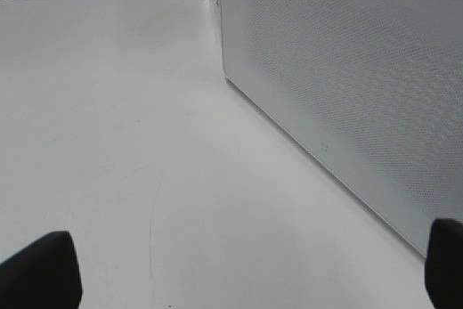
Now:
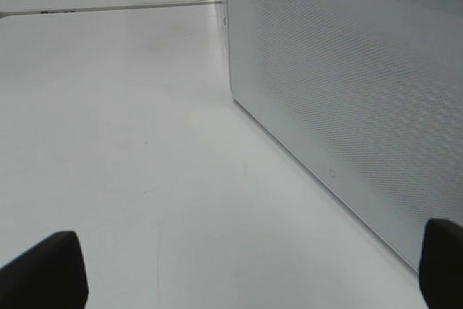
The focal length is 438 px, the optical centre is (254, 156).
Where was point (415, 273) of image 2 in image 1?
[407, 246]
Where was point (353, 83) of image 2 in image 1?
[347, 54]
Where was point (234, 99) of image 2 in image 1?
[227, 78]
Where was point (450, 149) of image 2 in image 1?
[444, 115]
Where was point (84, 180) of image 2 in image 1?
[77, 160]
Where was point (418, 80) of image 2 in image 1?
[413, 46]
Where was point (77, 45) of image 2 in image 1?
[70, 29]
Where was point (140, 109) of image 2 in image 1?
[133, 90]
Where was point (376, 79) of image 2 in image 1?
[370, 49]
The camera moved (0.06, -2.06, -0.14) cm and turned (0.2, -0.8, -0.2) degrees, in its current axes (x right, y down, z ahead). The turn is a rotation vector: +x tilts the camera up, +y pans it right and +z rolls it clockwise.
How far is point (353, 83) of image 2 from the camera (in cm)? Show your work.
Match in image 1: (347, 54)
Lens distortion: small
Without the rotation = (347, 54) rotated by (-0.2, 0.8, 0.2) degrees = (354, 56)
Disparity in y = 56 − 83 = -27 px
Pixels from centre = 56 − 156 = -100 px
Depth = (focal length × move down − pixels from centre × move ahead) ÷ disparity = (438 × (-2.06) − (-100) × (-0.14)) ÷ (-27) = (-902.28 − 14) ÷ (-27) = -916.28 ÷ (-27) = 33.9 cm
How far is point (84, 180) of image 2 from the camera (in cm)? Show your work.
Match in image 1: (77, 160)
Lens distortion: small
Without the rotation = (77, 160) rotated by (-0.2, 0.8, 0.2) degrees = (84, 161)
Disparity in y = 161 − 180 = -19 px
Pixels from centre = 161 − 156 = 5 px
Depth = (focal length × move down − pixels from centre × move ahead) ÷ disparity = (438 × (-2.06) − 5 × (-0.14)) ÷ (-19) = (-902.28 − (-0.7)) ÷ (-19) = -901.58 ÷ (-19) = 47.5 cm
